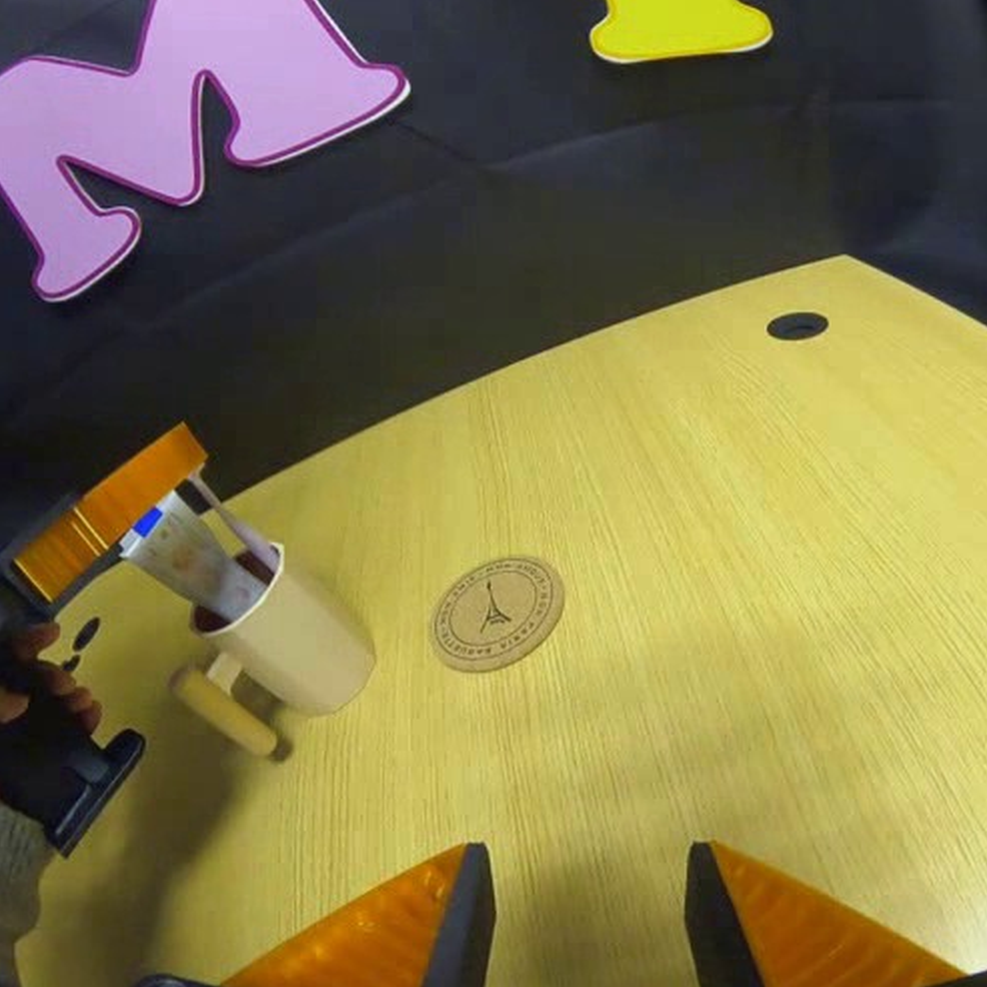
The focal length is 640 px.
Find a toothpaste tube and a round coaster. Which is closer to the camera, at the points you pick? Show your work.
Toothpaste tube: pixel (189, 559), depth ≈ 31.8 cm
Round coaster: pixel (497, 613), depth ≈ 39.3 cm
Compare the depths: 31.8 < 39.3
Closer: toothpaste tube
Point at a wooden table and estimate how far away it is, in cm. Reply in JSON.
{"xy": [893, 639], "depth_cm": 27.9}
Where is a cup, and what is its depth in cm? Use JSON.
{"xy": [299, 643], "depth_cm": 35.2}
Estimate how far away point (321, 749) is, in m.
0.370
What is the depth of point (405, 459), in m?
0.581
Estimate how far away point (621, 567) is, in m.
0.384
